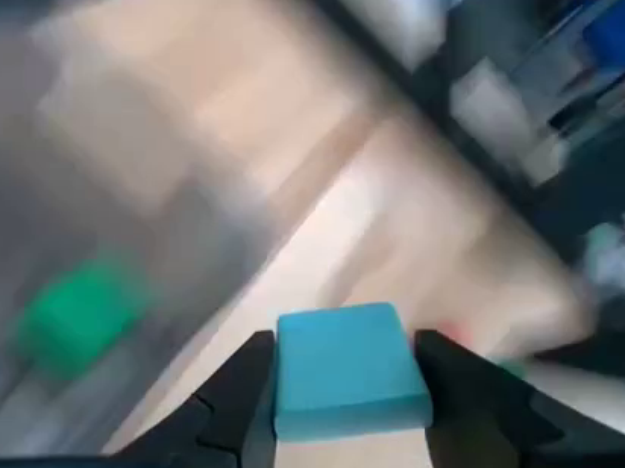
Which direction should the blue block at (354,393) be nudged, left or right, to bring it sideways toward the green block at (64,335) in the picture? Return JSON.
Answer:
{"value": "left"}
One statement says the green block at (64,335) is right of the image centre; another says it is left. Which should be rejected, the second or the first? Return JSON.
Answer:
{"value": "the first"}
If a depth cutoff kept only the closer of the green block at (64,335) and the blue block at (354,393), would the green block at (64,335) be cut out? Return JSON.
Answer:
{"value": "yes"}
